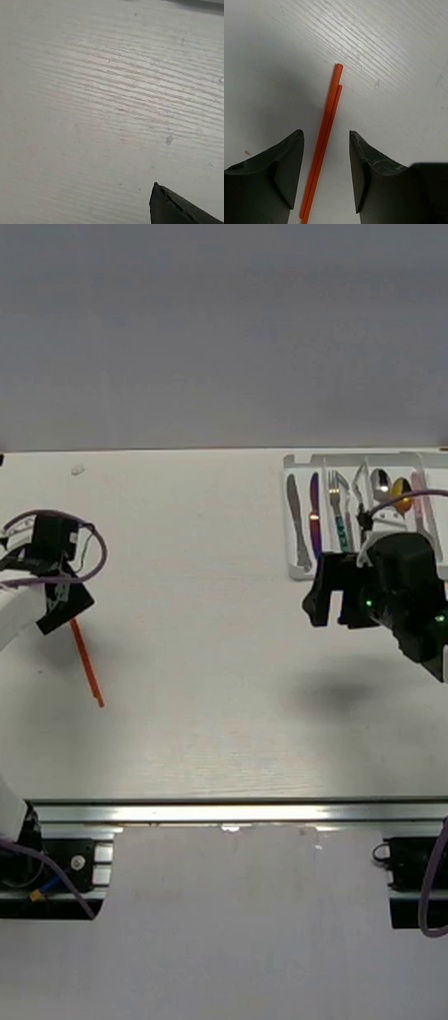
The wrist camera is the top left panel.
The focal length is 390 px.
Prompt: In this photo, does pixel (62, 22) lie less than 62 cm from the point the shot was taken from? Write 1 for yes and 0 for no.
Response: 1

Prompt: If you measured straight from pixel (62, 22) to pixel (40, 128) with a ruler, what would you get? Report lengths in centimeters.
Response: 8.0 cm

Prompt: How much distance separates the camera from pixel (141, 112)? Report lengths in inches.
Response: It's 11.0 in away.

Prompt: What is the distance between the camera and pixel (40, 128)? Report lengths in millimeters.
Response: 287 mm or so.

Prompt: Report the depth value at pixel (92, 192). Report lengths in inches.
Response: Looks like 10.9 in.

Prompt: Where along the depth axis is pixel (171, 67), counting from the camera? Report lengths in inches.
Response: About 11.0 in.

